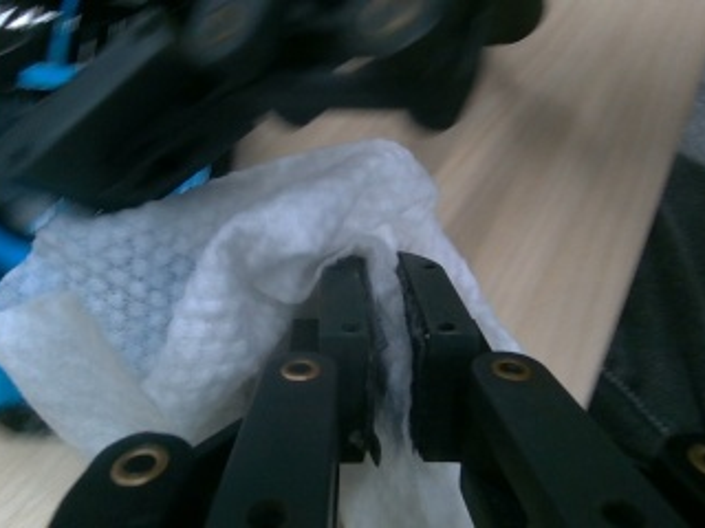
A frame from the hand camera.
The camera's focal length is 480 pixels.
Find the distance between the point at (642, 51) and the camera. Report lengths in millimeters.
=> 198mm.
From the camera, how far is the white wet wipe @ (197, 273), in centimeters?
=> 7.8cm.
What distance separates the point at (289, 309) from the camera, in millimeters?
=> 85mm.
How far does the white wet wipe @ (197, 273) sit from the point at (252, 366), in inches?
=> 0.7in.
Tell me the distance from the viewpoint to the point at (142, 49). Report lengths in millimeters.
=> 63mm.
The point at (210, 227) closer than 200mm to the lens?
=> Yes.
